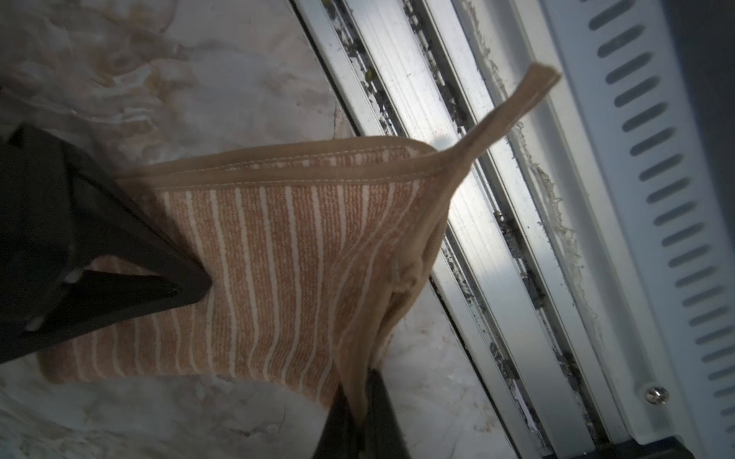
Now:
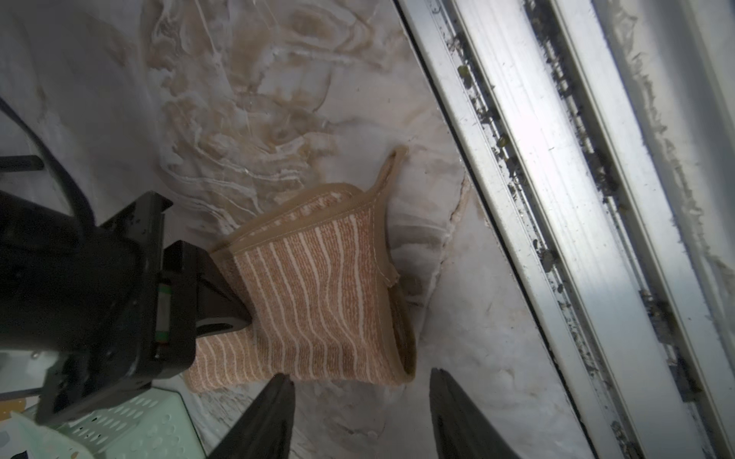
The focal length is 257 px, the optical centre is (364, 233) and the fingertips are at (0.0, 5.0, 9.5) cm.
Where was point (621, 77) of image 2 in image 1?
[454, 7]
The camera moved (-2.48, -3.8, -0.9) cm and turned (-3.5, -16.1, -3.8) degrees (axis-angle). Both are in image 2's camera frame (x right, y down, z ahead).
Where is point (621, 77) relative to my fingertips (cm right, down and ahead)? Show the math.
Same point in image 1: (454, 7)
Lens distortion: small
With the camera's turn undone = (454, 7) rotated by (3.5, 16.1, 3.8) degrees = (577, -56)
Shift in y = -56 − 77 = -133 px
Pixels from centre = -56 − 233 = -289 px
Depth = (focal length × move down − pixels from centre × move ahead) ÷ shift = (257 × (-3.8) − (-289) × (-0.9)) ÷ (-133) = (-976.6 − 260.1) ÷ (-133) = -1236.7 ÷ (-133) = 9.3 cm
Right of the camera ≈ 9.3 cm
Down from the camera ≈ -5.4 cm
From the fingertips = (right, down, depth) − fingertips = (9.3, -5.4, 9.3) − (0.0, 5.0, 9.5) = (9.3, -10.4, -0.2) cm
Would the fingertips close on that exact spot? no
